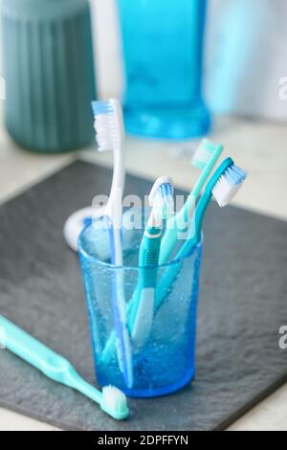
Input: the blue drinking glass located at 166,321 broader than 14 centimetres
Output: No.
Input: Between the blue drinking glass located at 166,321 and the toothbrush in glass located at 115,220, how far is it? I need it in cm.
Output: Approx. 7.8 centimetres.
Input: Need the blue drinking glass located at 166,321's length. I need it in cm.
Output: Approx. 11.6 centimetres.
Input: How much length does the toothbrush in glass located at 115,220 have? I need it in cm.
Output: Approx. 18.7 centimetres.
Input: Depth estimate for the green toothbrush located at 222,196, please. I need it in cm.
Output: Approx. 98.1 centimetres.
